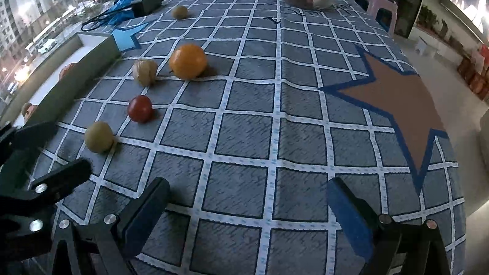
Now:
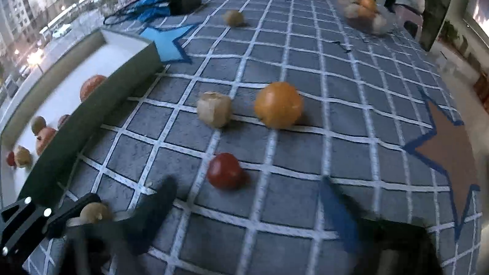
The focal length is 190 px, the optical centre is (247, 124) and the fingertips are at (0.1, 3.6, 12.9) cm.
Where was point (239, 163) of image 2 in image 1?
[154, 104]
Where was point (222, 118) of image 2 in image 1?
[146, 76]
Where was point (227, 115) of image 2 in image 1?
[150, 73]
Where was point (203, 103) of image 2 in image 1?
[134, 67]
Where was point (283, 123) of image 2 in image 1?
[189, 74]
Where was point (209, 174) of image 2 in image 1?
[128, 111]
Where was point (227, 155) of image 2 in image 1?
[142, 97]
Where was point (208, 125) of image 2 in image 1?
[140, 85]
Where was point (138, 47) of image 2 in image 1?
[101, 40]
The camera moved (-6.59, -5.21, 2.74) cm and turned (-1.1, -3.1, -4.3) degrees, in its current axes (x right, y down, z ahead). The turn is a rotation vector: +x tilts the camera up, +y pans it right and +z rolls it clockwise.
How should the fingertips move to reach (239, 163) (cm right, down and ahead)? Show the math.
Match in image 1: (154, 104)
Lens distortion: too large to triangulate
Depth by eye ≈ 12.9 cm
Right of the camera = (x − centre x) × depth / focal length = (239 − 247) × 12.9 / 190 = -0.5 cm
Down from the camera = (y − centre y) × depth / focal length = (163 − 124) × 12.9 / 190 = 2.6 cm
From the fingertips = (right, down, depth) − fingertips = (-0.5, 2.6, 12.9) − (0.1, 3.6, 12.9) = (-0.6, -1.0, 0.0) cm
If I closed now, would that point be between the fingertips? yes
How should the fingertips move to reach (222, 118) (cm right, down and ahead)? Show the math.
Match in image 1: (146, 76)
Lens distortion: too large to triangulate
Depth by eye ≈ 13.3 cm
Right of the camera = (x − centre x) × depth / focal length = (222 − 247) × 13.3 / 190 = -1.8 cm
Down from the camera = (y − centre y) × depth / focal length = (118 − 124) × 13.3 / 190 = -0.4 cm
From the fingertips = (right, down, depth) − fingertips = (-1.8, -0.4, 13.3) − (0.1, 3.6, 12.9) = (-1.9, -4.0, 0.4) cm
If I closed now, would that point be between the fingertips? no
